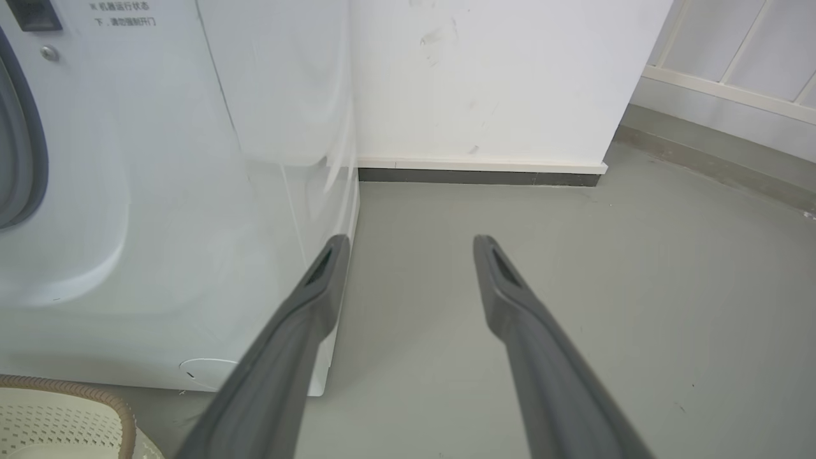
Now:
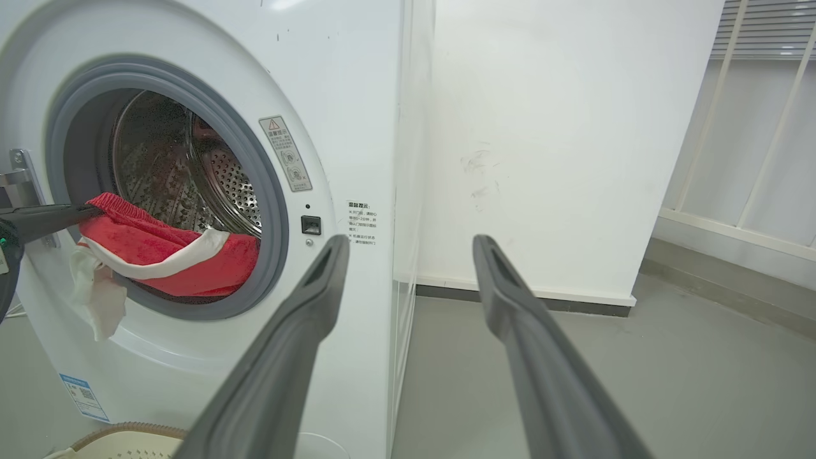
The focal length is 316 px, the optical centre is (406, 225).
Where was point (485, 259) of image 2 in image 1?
on the gripper
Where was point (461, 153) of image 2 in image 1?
out of view
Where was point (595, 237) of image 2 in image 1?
[571, 92]
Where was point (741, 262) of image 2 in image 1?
[714, 124]
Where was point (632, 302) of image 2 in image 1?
[603, 169]
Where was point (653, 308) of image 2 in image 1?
[622, 175]
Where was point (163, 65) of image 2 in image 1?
out of view
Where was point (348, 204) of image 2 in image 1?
out of view
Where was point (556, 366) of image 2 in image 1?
on the gripper
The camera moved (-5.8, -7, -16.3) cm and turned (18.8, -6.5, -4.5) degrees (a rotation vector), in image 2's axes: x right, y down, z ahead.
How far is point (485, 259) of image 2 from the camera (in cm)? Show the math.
Same point in image 1: it moves with the camera, so can't triangulate
Depth by eye ≈ 10.0 cm
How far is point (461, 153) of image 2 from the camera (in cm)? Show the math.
Same point in image 1: out of view, so can't triangulate
Depth by eye ≈ 90.2 cm
